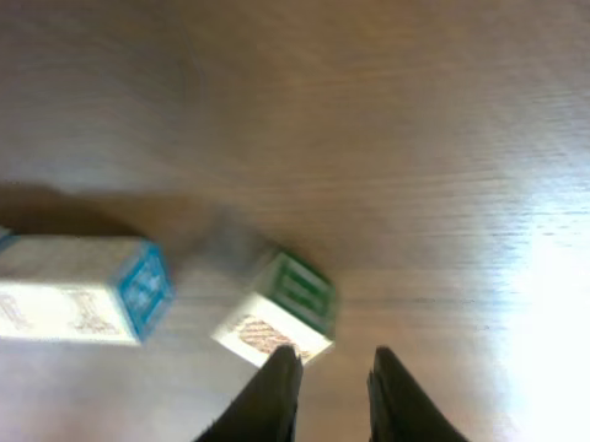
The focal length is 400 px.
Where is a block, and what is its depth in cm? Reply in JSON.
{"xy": [66, 287], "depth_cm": 13.8}
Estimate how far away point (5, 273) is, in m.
0.14
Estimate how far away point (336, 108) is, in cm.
12.8
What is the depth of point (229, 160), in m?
0.14
